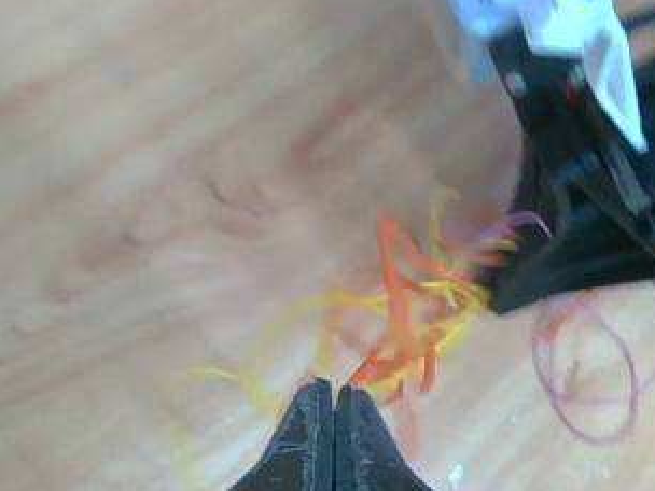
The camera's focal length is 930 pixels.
### depth of pixel (141, 44)
Options: 39 centimetres | 9 centimetres | 19 centimetres
39 centimetres

### Please report how much more distance separates the camera from pixel (408, 397) than from pixel (524, 97).
Options: 12 centimetres | 7 centimetres
7 centimetres

### Compute the norm of the vector from pixel (524, 97) to pixel (141, 44).
Options: 16 centimetres | 24 centimetres
16 centimetres

